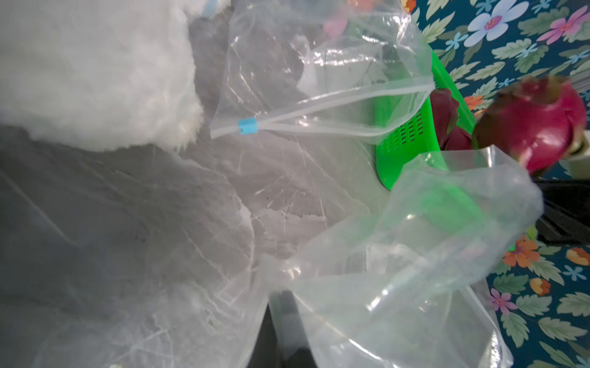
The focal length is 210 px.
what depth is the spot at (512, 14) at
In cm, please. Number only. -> 37.8
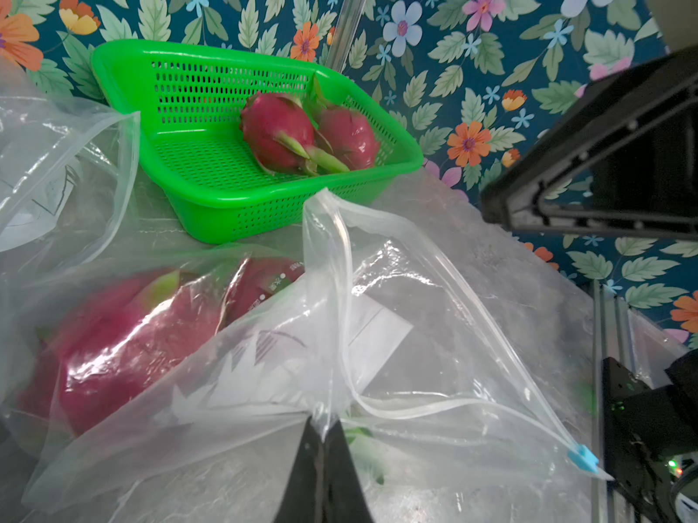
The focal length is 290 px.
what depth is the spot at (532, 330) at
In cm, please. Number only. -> 46.2
